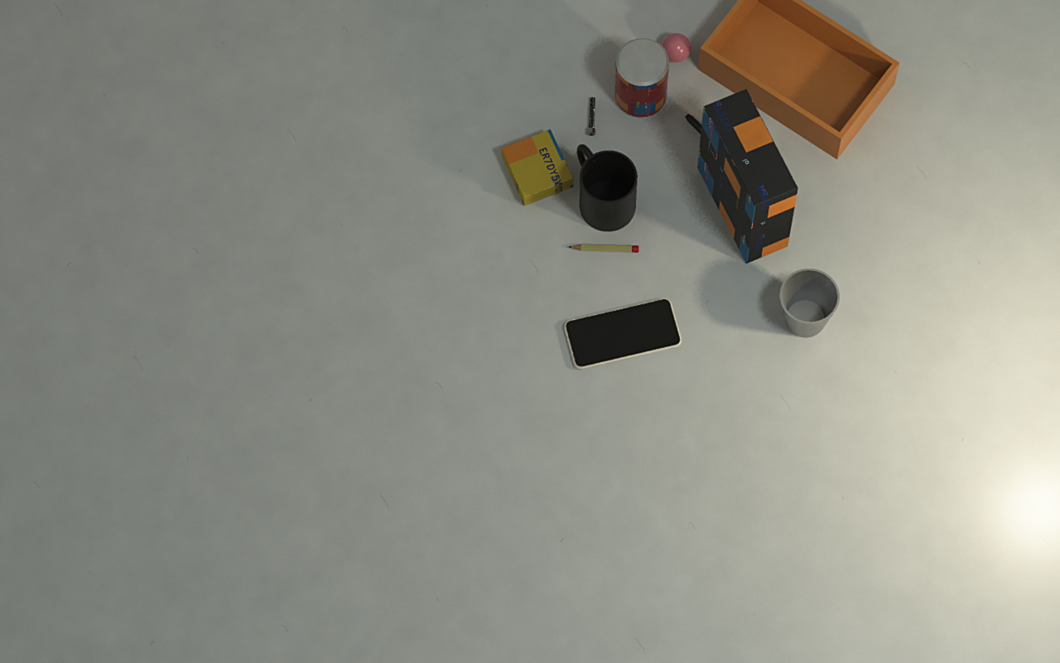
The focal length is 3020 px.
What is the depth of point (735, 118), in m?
4.063
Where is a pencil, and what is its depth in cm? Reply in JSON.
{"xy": [606, 248], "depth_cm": 420.6}
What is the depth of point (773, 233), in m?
4.141
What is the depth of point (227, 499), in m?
4.089
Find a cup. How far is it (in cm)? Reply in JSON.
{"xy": [808, 301], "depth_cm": 418.0}
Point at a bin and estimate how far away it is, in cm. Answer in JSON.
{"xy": [800, 69], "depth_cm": 431.0}
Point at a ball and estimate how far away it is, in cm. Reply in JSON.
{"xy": [676, 47], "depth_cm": 428.3}
